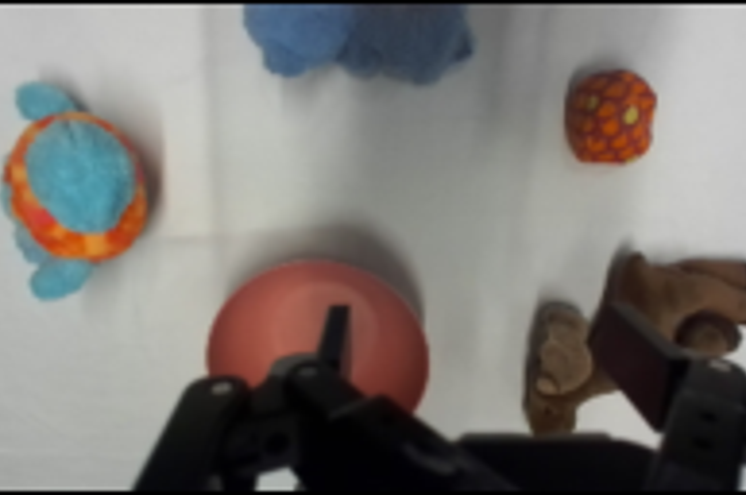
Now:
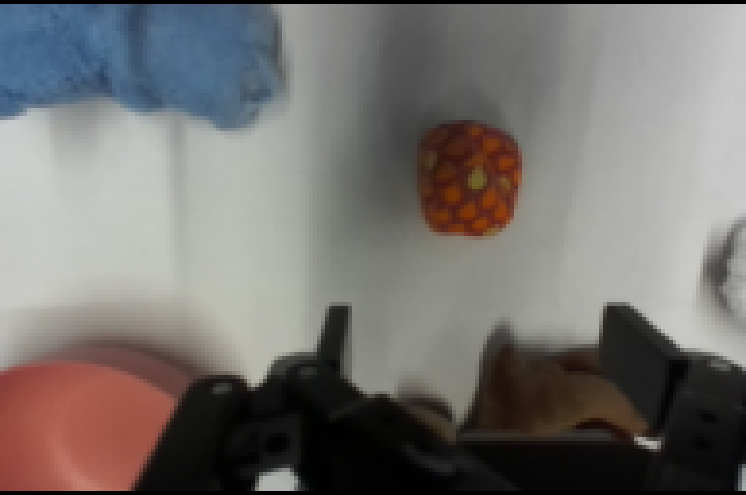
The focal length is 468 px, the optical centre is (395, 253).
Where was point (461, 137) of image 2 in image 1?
[619, 82]
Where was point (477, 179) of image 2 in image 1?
[631, 115]
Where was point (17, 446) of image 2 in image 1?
[251, 337]
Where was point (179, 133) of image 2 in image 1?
[384, 90]
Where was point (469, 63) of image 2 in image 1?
[612, 24]
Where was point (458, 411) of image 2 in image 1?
[586, 314]
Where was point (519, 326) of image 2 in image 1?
[640, 241]
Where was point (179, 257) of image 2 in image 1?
[374, 188]
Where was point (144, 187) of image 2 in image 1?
[351, 133]
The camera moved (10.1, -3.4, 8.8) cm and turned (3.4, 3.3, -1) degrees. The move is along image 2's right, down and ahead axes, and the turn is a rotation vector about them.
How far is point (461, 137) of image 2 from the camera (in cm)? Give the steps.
In image 1: (619, 82)
Lens distortion: small
Without the rotation = (619, 82) rotated by (-3.4, -3.3, 1) degrees = (585, 120)
Shift in x = 585 - 461 = 124 px
Pixels from centre = 585 - 395 = 190 px
Depth = (focal length * move right - pixels from centre * move ahead) / shift = (468 * 10.1 - 190 * 8.8) / 124 = (4726.8 - 1672) / 124 = 3054.8 / 124 = 24.6 cm
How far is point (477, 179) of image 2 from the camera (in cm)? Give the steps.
In image 1: (631, 115)
Lens distortion: small
Without the rotation = (631, 115) rotated by (-3.4, -3.3, 1) degrees = (597, 152)
Shift in x = 597 - 477 = 120 px
Pixels from centre = 597 - 395 = 202 px
Depth = (focal length * move right - pixels from centre * move ahead) / shift = (468 * 10.1 - 202 * 8.8) / 120 = (4726.8 - 1777.6) / 120 = 2949.2 / 120 = 24.6 cm
